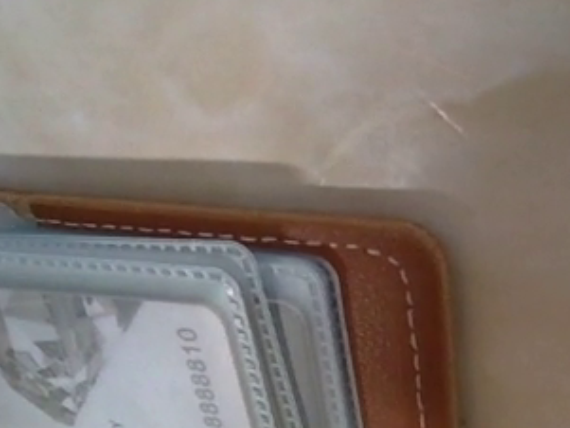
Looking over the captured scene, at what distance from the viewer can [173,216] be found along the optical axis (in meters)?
0.10

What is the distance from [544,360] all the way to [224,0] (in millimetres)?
54

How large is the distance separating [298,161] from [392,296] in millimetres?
19

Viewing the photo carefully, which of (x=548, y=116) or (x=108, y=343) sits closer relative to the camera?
(x=548, y=116)

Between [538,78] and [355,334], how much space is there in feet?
0.12

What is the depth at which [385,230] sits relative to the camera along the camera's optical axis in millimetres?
82

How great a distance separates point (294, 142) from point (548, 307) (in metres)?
0.03

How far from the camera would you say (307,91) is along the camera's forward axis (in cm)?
8.3

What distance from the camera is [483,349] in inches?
3.38

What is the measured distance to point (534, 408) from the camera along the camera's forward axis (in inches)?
3.37

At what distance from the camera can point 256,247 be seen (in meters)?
0.09

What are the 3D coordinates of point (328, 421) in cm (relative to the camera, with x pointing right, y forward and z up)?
(0.5, 9.3, -2.6)

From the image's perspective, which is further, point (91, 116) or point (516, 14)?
point (91, 116)

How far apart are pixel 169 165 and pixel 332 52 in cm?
2.8

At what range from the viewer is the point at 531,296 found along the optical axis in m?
0.08

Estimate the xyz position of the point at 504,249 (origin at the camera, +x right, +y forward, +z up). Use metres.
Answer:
(0.024, 0.079, -0.004)

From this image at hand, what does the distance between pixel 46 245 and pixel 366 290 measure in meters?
0.04

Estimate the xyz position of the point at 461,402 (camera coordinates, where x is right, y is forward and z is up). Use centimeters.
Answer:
(2.2, 9.1, -2.4)

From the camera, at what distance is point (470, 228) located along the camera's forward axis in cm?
8.0

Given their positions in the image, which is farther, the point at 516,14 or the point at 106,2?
the point at 106,2

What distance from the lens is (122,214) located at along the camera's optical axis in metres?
0.10
